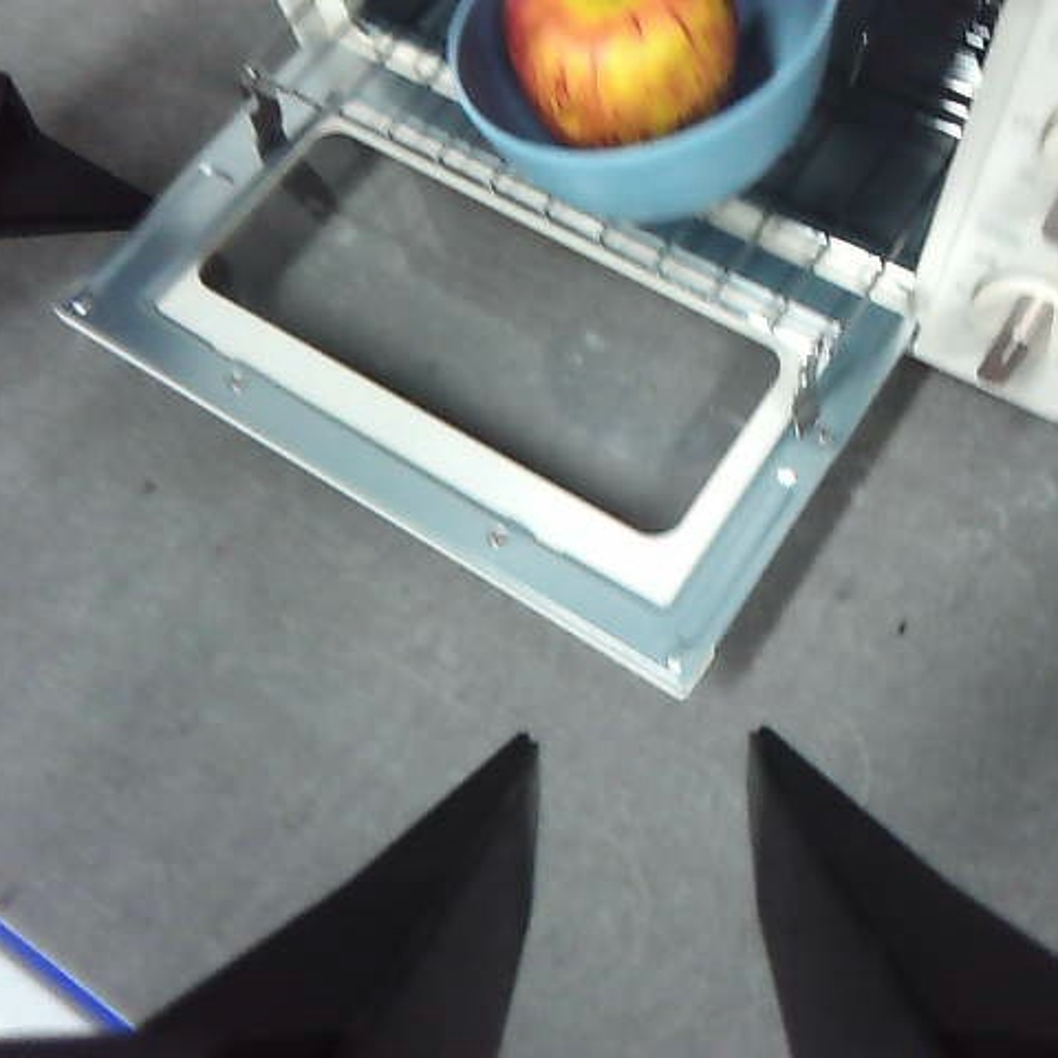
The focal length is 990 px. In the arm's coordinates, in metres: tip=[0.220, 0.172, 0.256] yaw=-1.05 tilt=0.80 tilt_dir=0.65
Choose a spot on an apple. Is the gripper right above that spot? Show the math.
Apple: at (613, 71)
Going straight down, the gripper lands at: (720, 899)
Offset right in the image ≈ -0.021 m
Offset up in the image ≈ 0.217 m
Image right, in the arm's axes = (cos(yaw), sin(yaw)) = (cos(-1.05), sin(-1.05)) = (0.498, -0.867)
Image up, in the arm's axes = (-sin(yaw), cos(yaw)) = (0.867, 0.498)
Move = offset right · image right + offset up · image up = -0.021 · (0.498, -0.867) + 0.217 · (0.867, 0.498) = (0.178, 0.126) m
New position = tip + move = (0.220, 0.172) + (0.178, 0.126) = (0.398, 0.298) m
Length of the move = √(0.178² + 0.126²) = 0.218 m
Lined up (within 0.02 m)? 0.218 ≥ 0.02, so no
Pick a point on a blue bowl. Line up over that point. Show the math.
Blue bowl: at (668, 177)
Going straight down, the gripper lands at: (720, 899)
Offset right in the image ≈ -0.006 m
Offset up in the image ≈ 0.187 m
Image right, in the arm's axes = (cos(yaw), sin(yaw)) = (cos(-1.05), sin(-1.05)) = (0.498, -0.867)
Image up, in the arm's axes = (-sin(yaw), cos(yaw)) = (0.867, 0.498)
Move = offset right · image right + offset up · image up = -0.006 · (0.498, -0.867) + 0.187 · (0.867, 0.498) = (0.159, 0.098) m
New position = tip + move = (0.220, 0.172) + (0.159, 0.098) = (0.379, 0.270) m
Length of the move = √(0.159² + 0.098²) = 0.187 m
Already lined up (within 0.02 m)? 0.187 ≥ 0.02, so no
